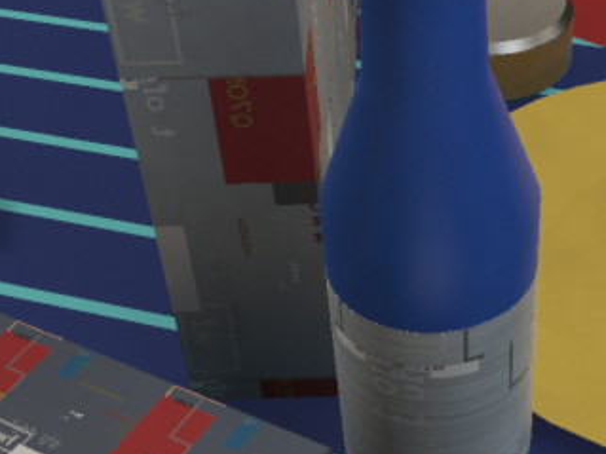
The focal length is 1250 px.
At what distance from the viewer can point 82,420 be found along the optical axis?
0.37 metres

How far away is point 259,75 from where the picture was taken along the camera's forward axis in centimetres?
37.6

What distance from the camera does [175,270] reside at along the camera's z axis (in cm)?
42.9

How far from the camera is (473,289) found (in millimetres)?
319

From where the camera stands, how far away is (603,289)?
49.2 centimetres

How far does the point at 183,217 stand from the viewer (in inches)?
16.30

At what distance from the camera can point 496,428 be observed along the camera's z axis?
0.36m
